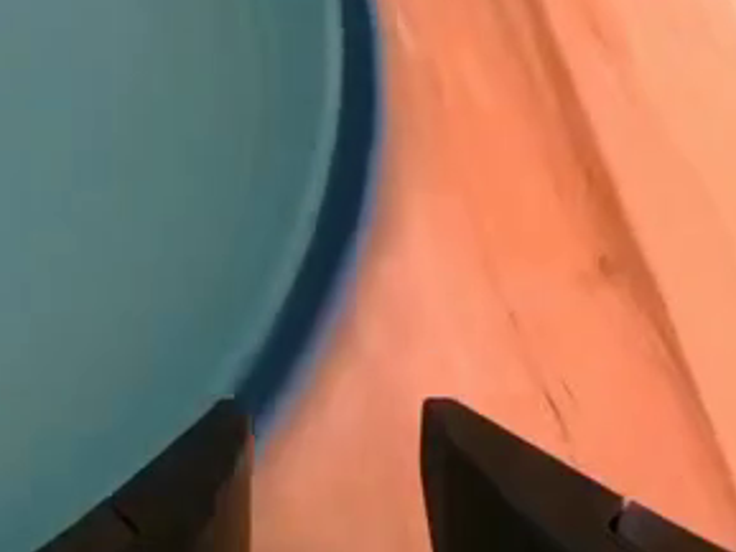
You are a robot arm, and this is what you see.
### Give the depth of the spot at pixel (398, 538) relative to the camera. I need it in mm. Answer in JSON.
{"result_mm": 187}

### distance from camera to the blue plate at (327, 235)? I need it in mm. Answer in JSON.
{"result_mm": 193}

### Camera distance of the spot at pixel (693, 250)? I need it in mm. Answer in JSON.
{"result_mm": 199}

### How far away does the spot at pixel (355, 344) sit from the point where this was shot? I need it in mm. Answer in JSON.
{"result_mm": 197}

### camera to the spot at pixel (90, 19) distance pls
I need it in mm. Answer in JSON.
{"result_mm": 213}

### Give me the depth of the spot at pixel (215, 97). I need it in mm. Answer in JSON.
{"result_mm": 206}

